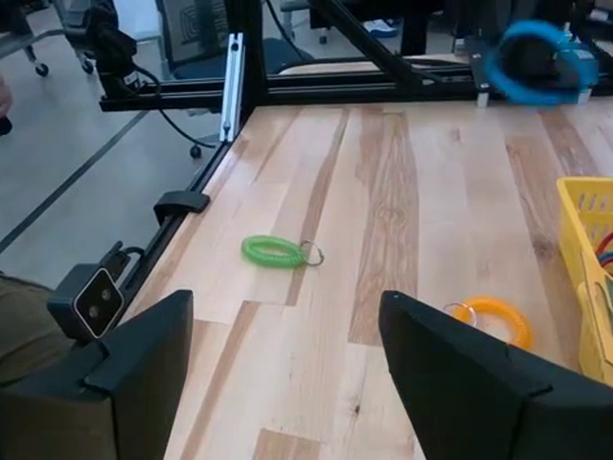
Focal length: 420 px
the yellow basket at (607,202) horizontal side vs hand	right
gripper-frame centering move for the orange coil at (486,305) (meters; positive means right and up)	(0.16, -0.10)
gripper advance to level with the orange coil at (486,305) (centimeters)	17
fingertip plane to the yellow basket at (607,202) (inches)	8
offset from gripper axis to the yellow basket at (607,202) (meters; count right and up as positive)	(0.26, -0.03)
